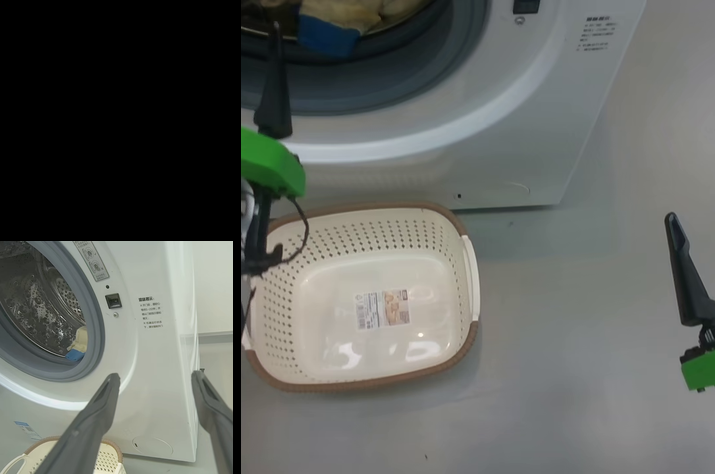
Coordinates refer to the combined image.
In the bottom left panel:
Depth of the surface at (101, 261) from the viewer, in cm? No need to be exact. 25 cm
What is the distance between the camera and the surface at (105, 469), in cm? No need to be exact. 54 cm
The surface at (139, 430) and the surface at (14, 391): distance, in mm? 348 mm
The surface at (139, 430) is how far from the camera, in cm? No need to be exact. 45 cm
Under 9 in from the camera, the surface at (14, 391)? no
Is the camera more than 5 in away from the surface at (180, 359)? yes
